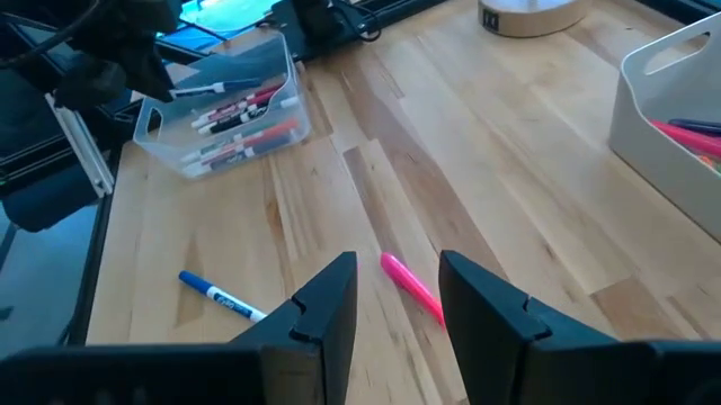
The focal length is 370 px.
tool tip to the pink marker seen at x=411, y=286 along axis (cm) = 16.6
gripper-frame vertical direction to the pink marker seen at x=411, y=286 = down
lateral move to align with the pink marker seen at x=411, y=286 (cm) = 2.6 to the right
